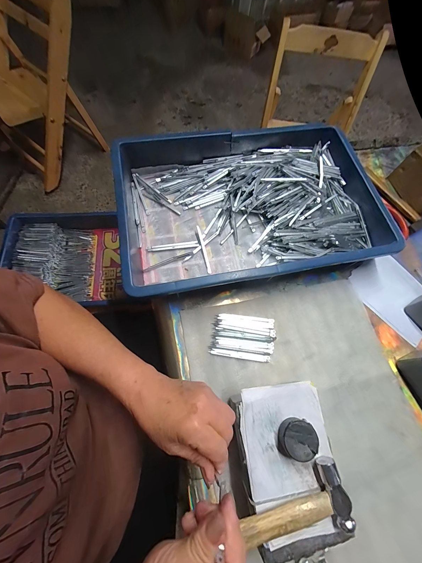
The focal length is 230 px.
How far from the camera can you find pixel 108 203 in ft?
3.43

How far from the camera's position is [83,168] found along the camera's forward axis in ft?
3.49

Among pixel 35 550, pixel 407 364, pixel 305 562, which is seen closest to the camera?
pixel 35 550

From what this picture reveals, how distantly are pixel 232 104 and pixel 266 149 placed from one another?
1.03 meters

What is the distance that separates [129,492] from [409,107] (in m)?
1.93

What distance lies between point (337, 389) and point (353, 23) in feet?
6.41

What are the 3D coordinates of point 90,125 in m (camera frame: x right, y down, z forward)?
(-0.549, -0.713, 1.046)

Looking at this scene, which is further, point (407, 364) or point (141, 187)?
point (141, 187)

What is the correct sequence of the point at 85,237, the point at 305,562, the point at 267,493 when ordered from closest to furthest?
1. the point at 267,493
2. the point at 305,562
3. the point at 85,237

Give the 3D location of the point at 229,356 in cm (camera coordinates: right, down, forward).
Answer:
(2.8, 11.4, 35.2)

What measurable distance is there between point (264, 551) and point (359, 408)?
8.37 inches

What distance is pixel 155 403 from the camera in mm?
224

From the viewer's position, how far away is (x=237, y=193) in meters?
0.43

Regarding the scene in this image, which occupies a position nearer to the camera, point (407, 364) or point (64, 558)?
point (64, 558)

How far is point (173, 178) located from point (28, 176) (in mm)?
918

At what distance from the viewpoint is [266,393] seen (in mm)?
281

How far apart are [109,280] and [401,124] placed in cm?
165.2

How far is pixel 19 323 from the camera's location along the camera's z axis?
0.22 metres

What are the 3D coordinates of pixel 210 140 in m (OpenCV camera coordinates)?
(-0.001, -0.251, 0.411)

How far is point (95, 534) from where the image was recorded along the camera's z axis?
9.06 inches

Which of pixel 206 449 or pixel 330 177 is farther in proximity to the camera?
pixel 330 177

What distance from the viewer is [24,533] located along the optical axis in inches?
6.31

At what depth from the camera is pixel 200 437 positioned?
0.667ft
